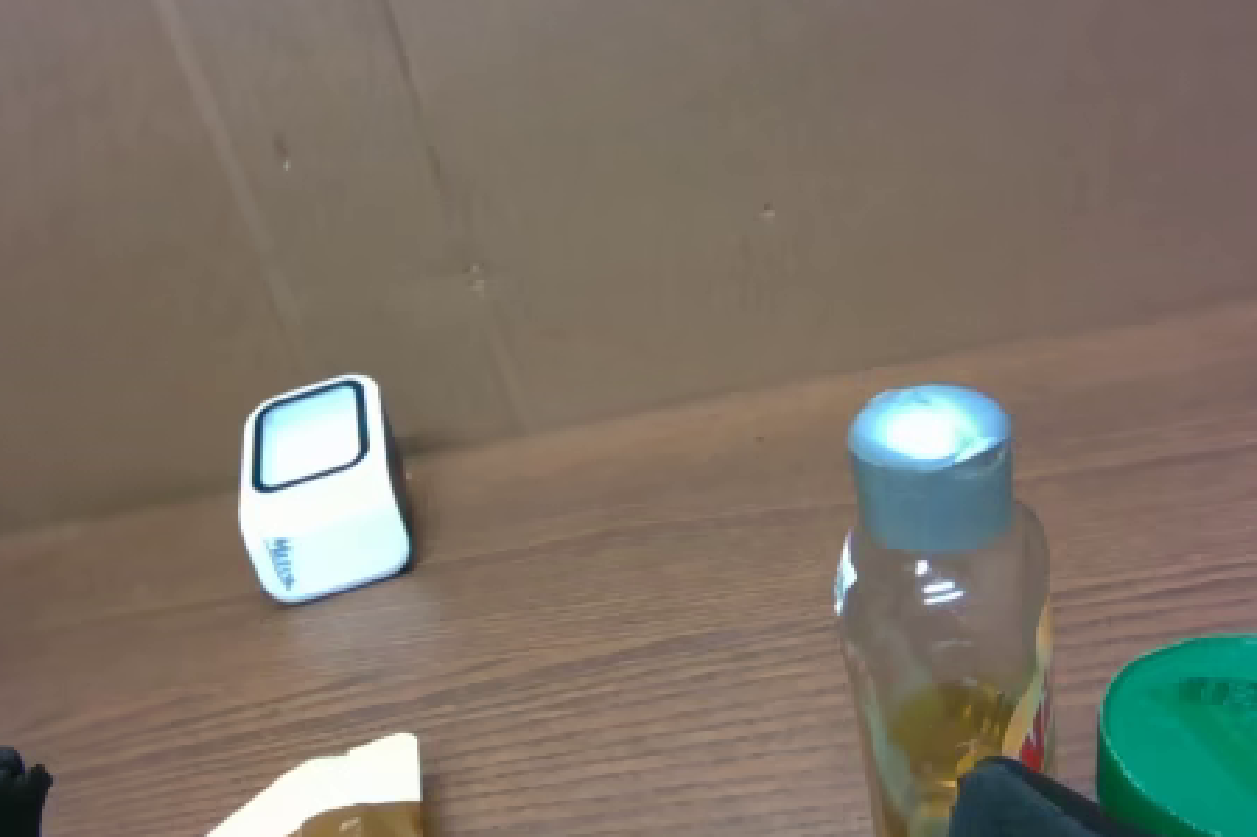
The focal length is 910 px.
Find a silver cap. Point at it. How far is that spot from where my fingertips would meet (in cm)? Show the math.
Where the fingertips would meet: at (519, 799), depth ≈ 9.5 cm
Silver cap: at (930, 446), depth ≈ 17.8 cm
Forward = object depth - fingertip depth = 17.8 - 9.5 = 8.3 cm
Right of the fingertips ≈ 8.1 cm
Down from the fingertips ≈ -3.9 cm
Distance = √(forward² + right² + down²) = √(8.3² + 8.1² + (-3.9)²) = 12.2 cm
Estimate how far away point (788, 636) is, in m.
0.381
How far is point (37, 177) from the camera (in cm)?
63.5
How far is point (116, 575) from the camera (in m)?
0.638
